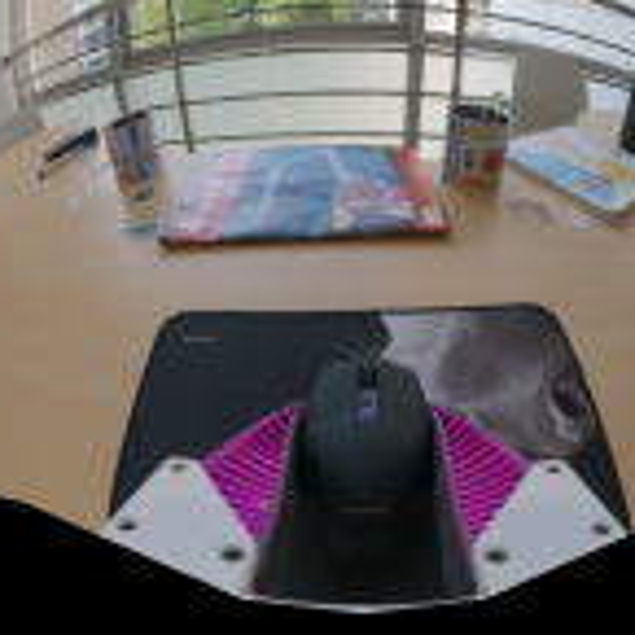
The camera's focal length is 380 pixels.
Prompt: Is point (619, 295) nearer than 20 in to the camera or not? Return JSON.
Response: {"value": true}

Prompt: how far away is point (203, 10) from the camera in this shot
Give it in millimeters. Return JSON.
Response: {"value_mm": 1280}

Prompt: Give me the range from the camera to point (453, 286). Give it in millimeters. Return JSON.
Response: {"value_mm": 288}

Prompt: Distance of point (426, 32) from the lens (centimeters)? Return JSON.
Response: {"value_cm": 127.0}

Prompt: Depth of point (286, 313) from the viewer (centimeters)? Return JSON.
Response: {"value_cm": 28.1}

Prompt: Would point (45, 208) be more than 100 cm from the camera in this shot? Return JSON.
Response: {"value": false}

